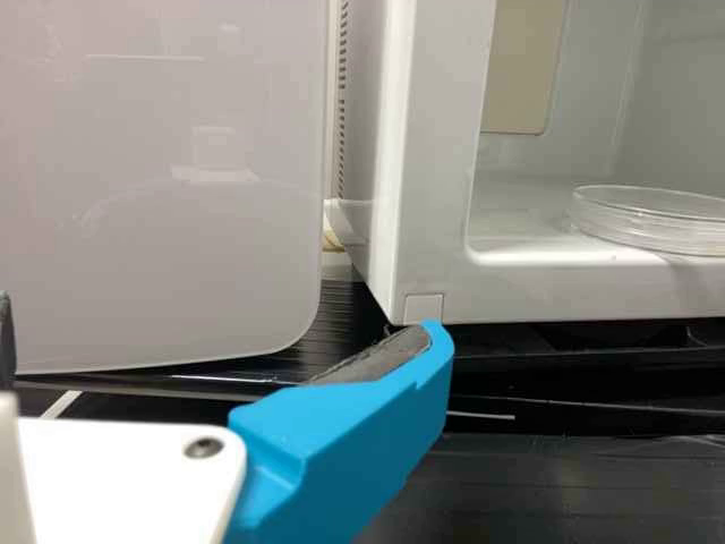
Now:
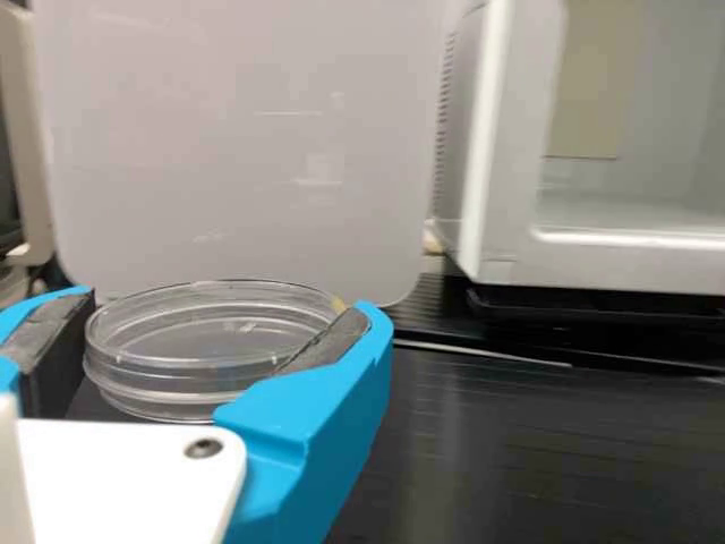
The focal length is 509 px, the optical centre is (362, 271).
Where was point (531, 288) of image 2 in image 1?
[465, 324]
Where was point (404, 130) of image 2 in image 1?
[285, 113]
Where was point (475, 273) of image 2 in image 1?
[392, 310]
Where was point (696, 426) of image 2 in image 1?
[693, 530]
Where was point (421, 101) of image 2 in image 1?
[306, 70]
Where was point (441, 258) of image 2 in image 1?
[347, 261]
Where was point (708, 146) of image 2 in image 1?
[638, 119]
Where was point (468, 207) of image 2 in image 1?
[379, 219]
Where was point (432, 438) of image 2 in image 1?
out of view
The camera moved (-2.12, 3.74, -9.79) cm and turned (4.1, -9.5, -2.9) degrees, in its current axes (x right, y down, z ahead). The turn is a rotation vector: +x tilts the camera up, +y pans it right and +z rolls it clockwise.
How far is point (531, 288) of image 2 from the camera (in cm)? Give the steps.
In image 1: (465, 324)
Lens distortion: small
With the camera's turn undone = (465, 324) rotated by (-4.1, 9.5, 2.9) degrees = (554, 372)
Disparity in y = 372 − 288 = 84 px
Pixels from centre = 372 − 271 = 101 px
Depth = (focal length × move down − pixels from centre × move ahead) ÷ disparity = (509 × 3.74 − 101 × (-9.79)) ÷ 84 = (1903.66 − (-988.79)) ÷ 84 = 2892.45 ÷ 84 = 34.4 cm
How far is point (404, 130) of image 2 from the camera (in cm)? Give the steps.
In image 1: (285, 113)
Lens distortion: small
With the camera's turn undone = (285, 113) rotated by (-4.1, 9.5, 2.9) degrees = (378, 152)
Disparity in x = 378 − 404 = -26 px
Pixels from centre = 378 − 362 = 16 px
Depth = (focal length × move right − pixels from centre × move ahead) ÷ disparity = (509 × (-2.12) − 16 × (-9.79)) ÷ (-26) = (-1079.08 − (-156.64)) ÷ (-26) = -922.44 ÷ (-26) = 35.5 cm
